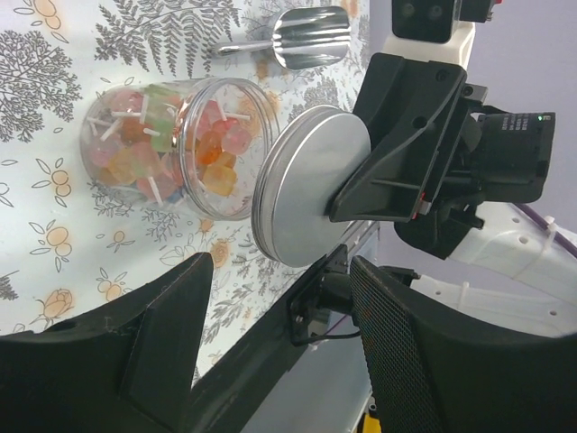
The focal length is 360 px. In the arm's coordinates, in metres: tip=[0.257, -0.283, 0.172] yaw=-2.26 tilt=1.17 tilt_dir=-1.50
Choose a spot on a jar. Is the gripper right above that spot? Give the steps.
Jar: at (177, 146)
Spot straight below the gripper: (71, 223)
Gap right in the picture ~ 0.017 m
Gap up in the picture ~ 0.048 m
Picture right, in the arm's axes = (cos(yaw), sin(yaw)) = (cos(-2.26), sin(-2.26)) = (-0.636, -0.772)
Picture up, in the arm's axes = (-sin(yaw), cos(yaw)) = (0.772, -0.636)
Move = gap right * picture right + gap up * picture up = 0.017 * (-0.636, -0.772) + 0.048 * (0.772, -0.636) = (0.026, -0.044) m
Goal = tip + move = (0.257, -0.283) + (0.026, -0.044) = (0.283, -0.327) m
Length of the move = sqrt(0.026**2 + (-0.044)**2) = 0.051 m
Lined up (within 0.02 m)? 0.051 >= 0.02, so no
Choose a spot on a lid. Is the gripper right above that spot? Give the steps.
Lid: at (319, 151)
Spot straight below the gripper: (71, 223)
Gap right in the picture ~ 0.028 m
Gap up in the picture ~ 0.046 m
Picture right, in the arm's axes = (cos(yaw), sin(yaw)) = (cos(-2.26), sin(-2.26)) = (-0.636, -0.772)
Picture up, in the arm's axes = (-sin(yaw), cos(yaw)) = (0.772, -0.636)
Move = gap right * picture right + gap up * picture up = 0.028 * (-0.636, -0.772) + 0.046 * (0.772, -0.636) = (0.018, -0.051) m
Goal = tip + move = (0.257, -0.283) + (0.018, -0.051) = (0.275, -0.334) m
Length of the move = sqrt(0.018**2 + (-0.051)**2) = 0.054 m
Lined up (within 0.02 m)? 0.054 >= 0.02, so no
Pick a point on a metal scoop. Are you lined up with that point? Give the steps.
Metal scoop: at (309, 36)
Spot straight below the gripper: (71, 223)
Gap right in the picture ~ 0.232 m
Gap up in the picture ~ 0.164 m
Picture right, in the arm's axes = (cos(yaw), sin(yaw)) = (cos(-2.26), sin(-2.26)) = (-0.636, -0.772)
Picture up, in the arm's axes = (-sin(yaw), cos(yaw)) = (0.772, -0.636)
Move = gap right * picture right + gap up * picture up = 0.232 * (-0.636, -0.772) + 0.164 * (0.772, -0.636) = (-0.021, -0.283) m
Goal = tip + move = (0.257, -0.283) + (-0.021, -0.283) = (0.236, -0.566) m
Length of the move = sqrt((-0.021)**2 + (-0.283)**2) = 0.284 m
Lined up (within 0.02 m)? 0.284 >= 0.02, so no
